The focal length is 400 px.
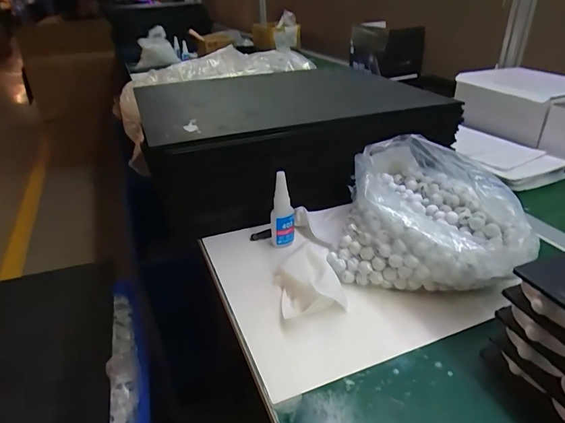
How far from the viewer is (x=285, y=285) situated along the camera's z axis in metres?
0.48

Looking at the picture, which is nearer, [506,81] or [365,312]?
[365,312]

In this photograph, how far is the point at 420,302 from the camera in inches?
18.25

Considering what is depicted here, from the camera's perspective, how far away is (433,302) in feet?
1.52

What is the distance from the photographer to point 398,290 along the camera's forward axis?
473 mm

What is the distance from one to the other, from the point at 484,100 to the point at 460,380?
88.4 centimetres

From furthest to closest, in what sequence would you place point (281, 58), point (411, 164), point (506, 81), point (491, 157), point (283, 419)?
point (281, 58) > point (506, 81) > point (491, 157) > point (411, 164) > point (283, 419)

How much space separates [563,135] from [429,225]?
1.748 feet

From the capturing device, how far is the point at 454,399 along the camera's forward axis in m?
0.35

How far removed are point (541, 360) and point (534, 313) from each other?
0.05m

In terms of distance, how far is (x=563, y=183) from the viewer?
72.6 cm

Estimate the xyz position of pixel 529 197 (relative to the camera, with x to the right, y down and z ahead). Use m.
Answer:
(0.434, -0.025, 0.695)

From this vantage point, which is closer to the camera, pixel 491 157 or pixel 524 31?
pixel 491 157

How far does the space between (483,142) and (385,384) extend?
0.63 meters

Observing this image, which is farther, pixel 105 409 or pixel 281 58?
pixel 281 58

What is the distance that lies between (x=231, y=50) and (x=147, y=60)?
40.5cm

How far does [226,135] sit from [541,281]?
384 mm

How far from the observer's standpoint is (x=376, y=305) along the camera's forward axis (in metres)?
0.46

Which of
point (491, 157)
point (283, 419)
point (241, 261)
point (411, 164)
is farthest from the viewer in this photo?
point (491, 157)

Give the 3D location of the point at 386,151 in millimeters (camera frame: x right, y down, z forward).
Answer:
(162, -93, 615)

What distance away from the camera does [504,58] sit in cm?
112.9

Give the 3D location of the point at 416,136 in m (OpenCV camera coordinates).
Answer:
(0.198, -0.111, 0.584)

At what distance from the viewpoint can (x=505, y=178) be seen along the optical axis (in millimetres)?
703
